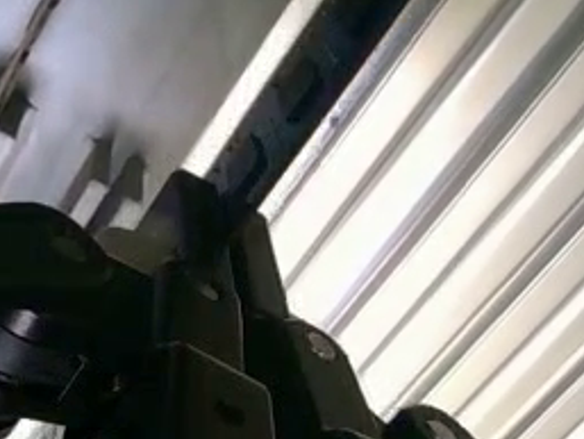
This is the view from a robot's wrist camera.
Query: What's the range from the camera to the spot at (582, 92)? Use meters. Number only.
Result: 0.260
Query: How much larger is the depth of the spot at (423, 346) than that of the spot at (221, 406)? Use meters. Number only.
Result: 0.203
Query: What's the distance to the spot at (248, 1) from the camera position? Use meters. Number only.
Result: 0.226
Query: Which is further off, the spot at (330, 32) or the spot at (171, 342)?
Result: spot at (330, 32)
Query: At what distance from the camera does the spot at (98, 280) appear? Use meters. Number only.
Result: 0.107
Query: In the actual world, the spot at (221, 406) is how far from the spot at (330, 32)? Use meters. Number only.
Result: 0.066
